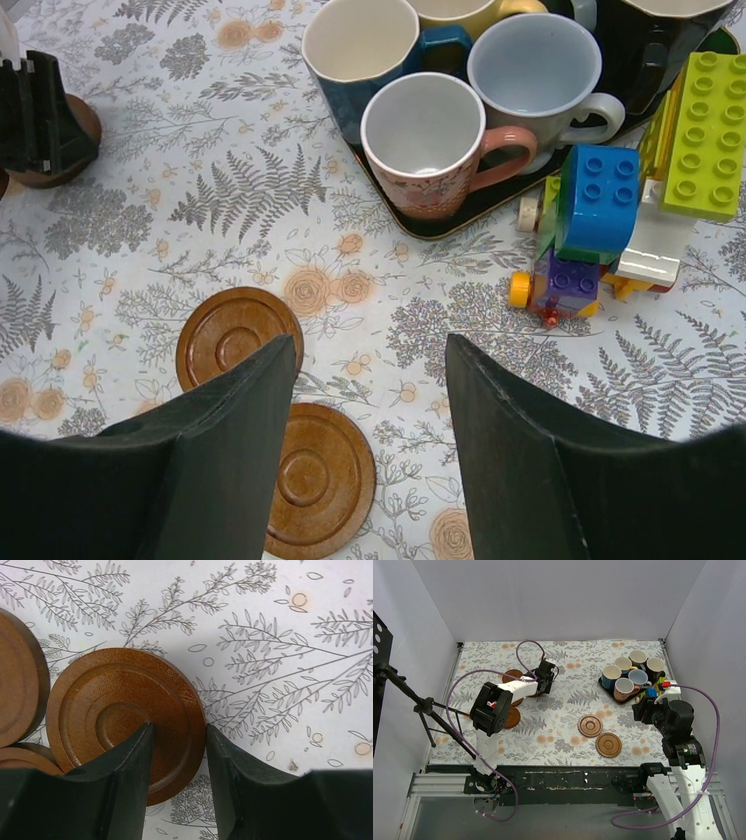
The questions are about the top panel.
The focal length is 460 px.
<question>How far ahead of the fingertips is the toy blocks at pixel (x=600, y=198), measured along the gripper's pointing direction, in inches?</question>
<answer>4.4 in</answer>
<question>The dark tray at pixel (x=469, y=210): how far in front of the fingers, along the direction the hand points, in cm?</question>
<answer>19.6 cm</answer>
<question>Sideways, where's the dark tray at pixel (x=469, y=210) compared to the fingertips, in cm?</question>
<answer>right by 7.6 cm</answer>
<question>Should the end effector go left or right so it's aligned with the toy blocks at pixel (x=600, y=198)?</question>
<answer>right</answer>
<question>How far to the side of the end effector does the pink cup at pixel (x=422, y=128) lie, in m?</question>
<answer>right by 0.036 m</answer>
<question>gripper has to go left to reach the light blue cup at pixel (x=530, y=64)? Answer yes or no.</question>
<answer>no</answer>
